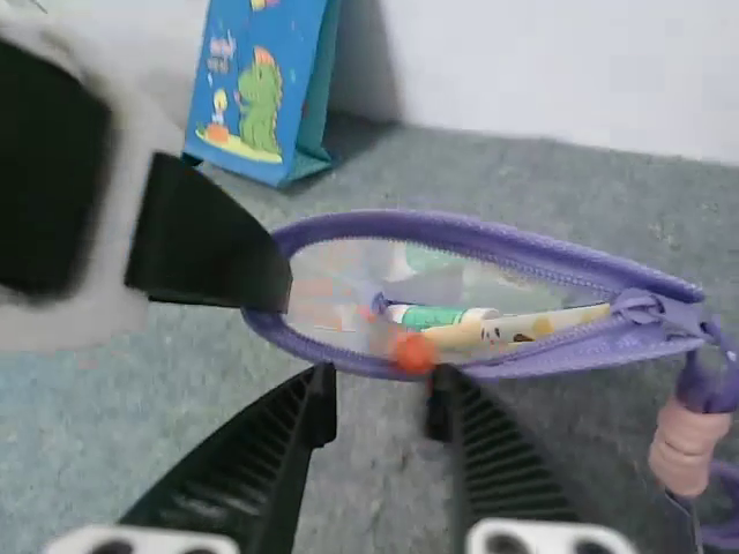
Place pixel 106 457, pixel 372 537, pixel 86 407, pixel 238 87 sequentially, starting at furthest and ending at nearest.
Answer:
pixel 238 87
pixel 86 407
pixel 106 457
pixel 372 537

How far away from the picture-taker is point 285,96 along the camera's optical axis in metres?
0.516

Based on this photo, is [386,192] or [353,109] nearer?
[386,192]

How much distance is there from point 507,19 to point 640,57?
0.113m

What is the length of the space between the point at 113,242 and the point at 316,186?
0.433 m

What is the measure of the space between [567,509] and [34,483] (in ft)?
1.186

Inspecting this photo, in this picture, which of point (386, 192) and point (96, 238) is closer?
point (96, 238)

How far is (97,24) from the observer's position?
918 millimetres

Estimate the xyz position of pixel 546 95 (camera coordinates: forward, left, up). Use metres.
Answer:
(0.457, -0.145, 0.160)

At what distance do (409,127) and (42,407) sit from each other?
416 mm

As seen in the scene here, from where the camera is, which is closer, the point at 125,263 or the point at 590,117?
the point at 125,263

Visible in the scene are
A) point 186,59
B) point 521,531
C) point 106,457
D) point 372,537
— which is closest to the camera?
point 521,531

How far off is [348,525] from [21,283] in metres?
0.225

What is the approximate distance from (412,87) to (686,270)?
13.33 inches

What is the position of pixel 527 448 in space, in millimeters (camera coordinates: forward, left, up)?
(96, -27, -31)

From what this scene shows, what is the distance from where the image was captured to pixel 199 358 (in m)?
0.372

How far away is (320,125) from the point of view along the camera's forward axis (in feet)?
1.728

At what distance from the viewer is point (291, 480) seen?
94 mm

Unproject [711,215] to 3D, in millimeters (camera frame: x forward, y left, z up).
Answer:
(353, -224, 42)

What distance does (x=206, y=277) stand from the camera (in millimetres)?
107

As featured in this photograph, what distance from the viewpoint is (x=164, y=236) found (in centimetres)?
9.4

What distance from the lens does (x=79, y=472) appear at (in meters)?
0.325

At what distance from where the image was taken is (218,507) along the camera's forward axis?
0.079m
